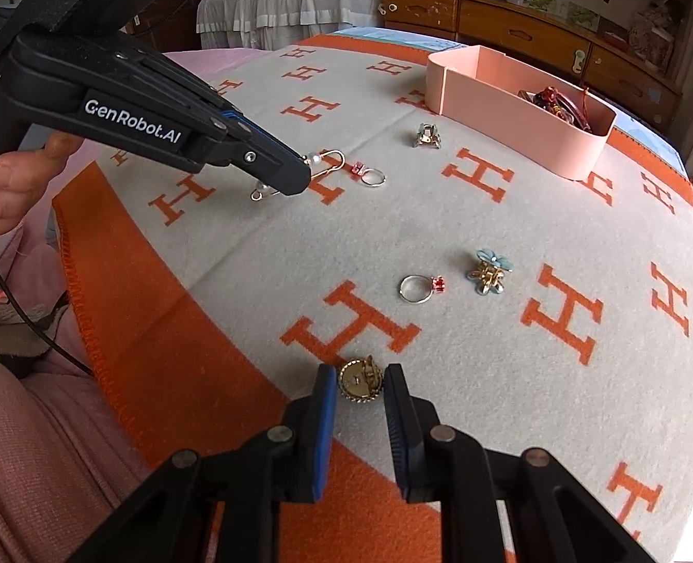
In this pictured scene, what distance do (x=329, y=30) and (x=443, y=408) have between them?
1.557m

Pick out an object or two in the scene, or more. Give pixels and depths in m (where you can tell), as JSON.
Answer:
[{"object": "gold round brooch", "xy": [358, 382], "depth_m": 0.127}, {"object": "wooden dresser", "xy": [538, 37]}, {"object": "earring", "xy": [324, 161], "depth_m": 0.218}]

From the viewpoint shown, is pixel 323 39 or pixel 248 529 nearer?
pixel 248 529

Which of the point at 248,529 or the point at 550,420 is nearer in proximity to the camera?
the point at 248,529

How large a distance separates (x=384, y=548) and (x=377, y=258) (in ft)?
0.457

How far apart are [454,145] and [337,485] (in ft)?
0.780

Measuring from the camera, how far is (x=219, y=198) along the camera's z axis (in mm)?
207

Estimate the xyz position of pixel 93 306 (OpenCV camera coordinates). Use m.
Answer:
(-0.174, 0.015, 0.165)

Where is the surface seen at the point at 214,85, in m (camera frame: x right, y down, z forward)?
(-0.189, -0.277, 0.357)

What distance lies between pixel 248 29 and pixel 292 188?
1.876m

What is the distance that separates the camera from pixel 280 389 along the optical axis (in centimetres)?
13.2

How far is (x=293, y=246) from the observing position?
176mm

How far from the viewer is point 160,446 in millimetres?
117

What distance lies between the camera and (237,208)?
19.9 cm

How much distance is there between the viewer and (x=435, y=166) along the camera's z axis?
0.680 feet

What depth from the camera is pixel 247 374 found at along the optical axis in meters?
0.137

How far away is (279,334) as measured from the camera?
14.7cm

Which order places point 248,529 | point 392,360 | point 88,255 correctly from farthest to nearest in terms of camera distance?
point 88,255 → point 392,360 → point 248,529
